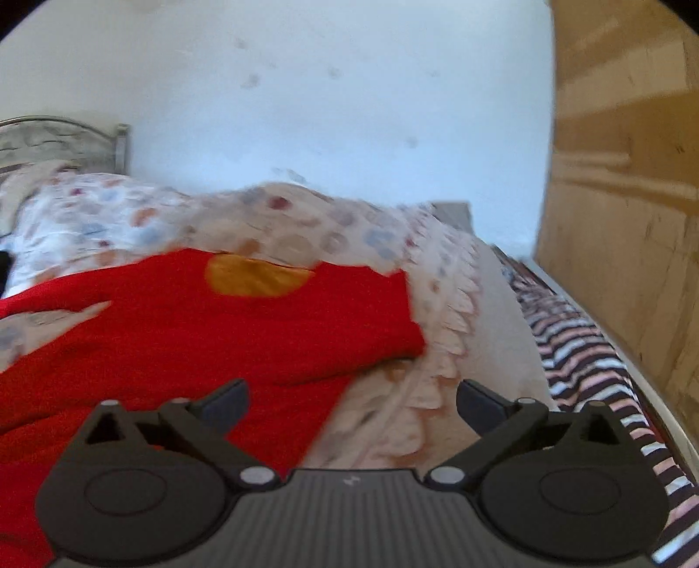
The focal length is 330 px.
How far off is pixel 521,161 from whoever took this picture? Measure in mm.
It's 1144 millimetres away.
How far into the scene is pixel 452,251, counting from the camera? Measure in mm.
547 millimetres, roughly.
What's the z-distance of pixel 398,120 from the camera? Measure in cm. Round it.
120 centimetres or so.
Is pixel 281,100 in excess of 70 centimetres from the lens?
Yes.
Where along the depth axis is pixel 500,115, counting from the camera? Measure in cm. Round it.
109 centimetres from the camera.
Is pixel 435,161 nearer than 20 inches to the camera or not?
No.
